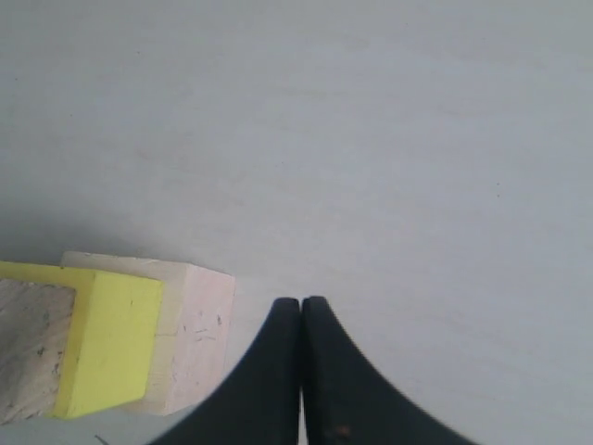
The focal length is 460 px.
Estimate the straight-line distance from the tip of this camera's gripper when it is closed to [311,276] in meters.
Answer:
0.19

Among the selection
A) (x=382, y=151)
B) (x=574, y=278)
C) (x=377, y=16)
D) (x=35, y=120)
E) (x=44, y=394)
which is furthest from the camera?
(x=35, y=120)

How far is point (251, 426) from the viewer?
0.206ft

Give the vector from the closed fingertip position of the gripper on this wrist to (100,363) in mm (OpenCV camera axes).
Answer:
(-87, 37, 83)

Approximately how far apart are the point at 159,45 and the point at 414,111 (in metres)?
0.22

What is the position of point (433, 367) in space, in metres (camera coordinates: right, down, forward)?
(0.085, 0.101, 0.283)

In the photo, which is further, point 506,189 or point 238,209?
point 238,209

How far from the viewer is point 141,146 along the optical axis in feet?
1.22

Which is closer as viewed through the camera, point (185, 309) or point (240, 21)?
point (185, 309)

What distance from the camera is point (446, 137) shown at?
12.44 inches

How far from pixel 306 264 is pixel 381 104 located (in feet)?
0.42

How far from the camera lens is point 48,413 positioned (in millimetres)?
184

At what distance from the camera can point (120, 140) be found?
0.38 m

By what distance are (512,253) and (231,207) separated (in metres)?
0.19

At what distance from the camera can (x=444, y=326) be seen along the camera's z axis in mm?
287

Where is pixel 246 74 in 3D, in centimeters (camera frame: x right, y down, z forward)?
(-3.9, -10.2, 36.4)

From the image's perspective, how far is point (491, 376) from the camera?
0.902ft

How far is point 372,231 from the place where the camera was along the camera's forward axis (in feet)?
1.02

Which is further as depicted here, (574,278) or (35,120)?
(35,120)

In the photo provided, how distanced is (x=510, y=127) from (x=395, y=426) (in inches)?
11.33

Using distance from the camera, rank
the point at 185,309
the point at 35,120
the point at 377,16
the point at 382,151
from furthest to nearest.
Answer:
the point at 35,120 → the point at 377,16 → the point at 382,151 → the point at 185,309

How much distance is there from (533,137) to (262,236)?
194mm

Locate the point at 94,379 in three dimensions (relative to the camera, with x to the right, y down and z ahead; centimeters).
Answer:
(-8.7, 7.6, 20.0)

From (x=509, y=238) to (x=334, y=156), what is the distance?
12.7cm

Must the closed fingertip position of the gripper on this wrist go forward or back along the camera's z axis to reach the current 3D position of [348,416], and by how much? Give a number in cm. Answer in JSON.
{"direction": "back", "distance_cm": 5.3}

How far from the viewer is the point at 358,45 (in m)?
0.35

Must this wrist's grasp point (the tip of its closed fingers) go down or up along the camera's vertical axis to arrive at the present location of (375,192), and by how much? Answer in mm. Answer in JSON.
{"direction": "up", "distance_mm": 41}
